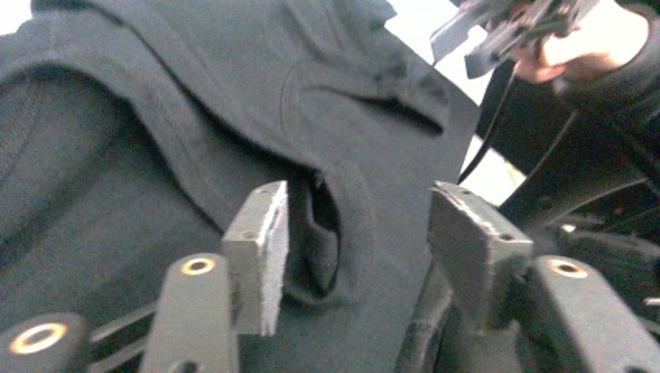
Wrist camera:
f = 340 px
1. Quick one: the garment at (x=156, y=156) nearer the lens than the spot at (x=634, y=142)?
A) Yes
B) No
A
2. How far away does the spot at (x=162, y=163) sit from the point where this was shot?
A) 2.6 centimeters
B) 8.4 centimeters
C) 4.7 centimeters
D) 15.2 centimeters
D
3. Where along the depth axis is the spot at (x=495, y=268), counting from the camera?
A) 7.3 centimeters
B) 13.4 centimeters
A
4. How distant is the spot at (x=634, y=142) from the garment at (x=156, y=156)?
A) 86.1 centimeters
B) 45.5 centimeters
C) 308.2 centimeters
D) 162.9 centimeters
B
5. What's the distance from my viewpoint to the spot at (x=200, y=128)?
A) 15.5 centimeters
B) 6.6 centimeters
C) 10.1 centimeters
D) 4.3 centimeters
A
